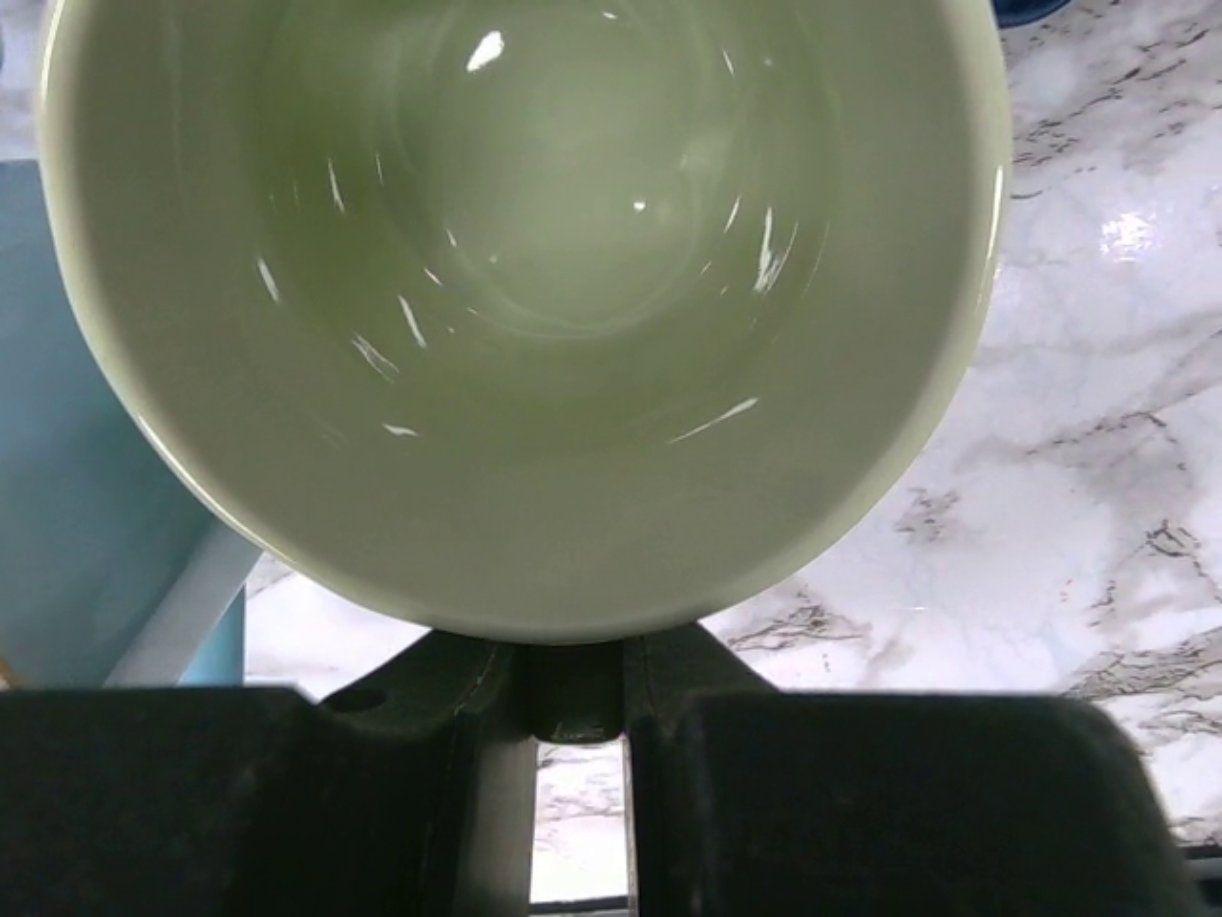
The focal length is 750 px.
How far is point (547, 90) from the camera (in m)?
0.14
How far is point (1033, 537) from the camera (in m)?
0.19
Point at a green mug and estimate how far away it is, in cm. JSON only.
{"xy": [545, 316], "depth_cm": 14.6}
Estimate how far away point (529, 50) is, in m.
0.13
